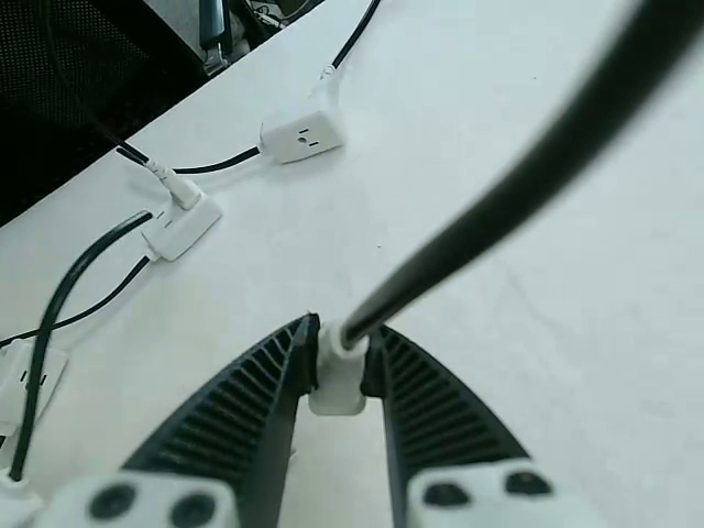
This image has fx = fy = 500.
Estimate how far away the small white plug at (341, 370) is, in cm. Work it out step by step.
Real size: about 1.2 cm
Endpoints: (316, 367), (363, 374)
Size in pixels = sqrt((363 - 316)^2 + (374 - 367)^2) = 48 px
Distance from the camera = focal length * real size / size in pixels = 500 * 1.2 / 48 = 12.5 cm
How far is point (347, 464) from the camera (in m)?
0.227
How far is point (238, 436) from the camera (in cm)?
9.0
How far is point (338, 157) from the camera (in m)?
0.297
